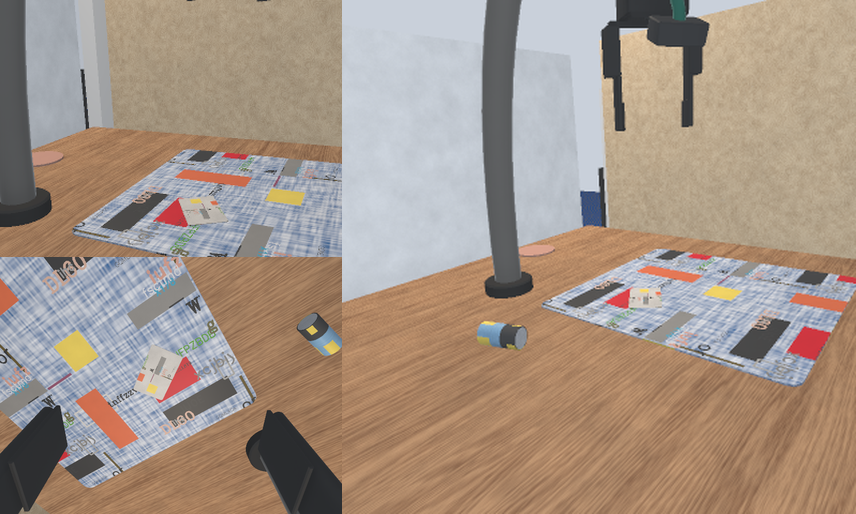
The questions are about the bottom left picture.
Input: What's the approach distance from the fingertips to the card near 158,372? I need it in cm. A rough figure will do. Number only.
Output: 27
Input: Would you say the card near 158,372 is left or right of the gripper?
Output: left
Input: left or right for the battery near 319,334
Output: right
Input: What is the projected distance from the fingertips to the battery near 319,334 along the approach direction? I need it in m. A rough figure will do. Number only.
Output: 0.25
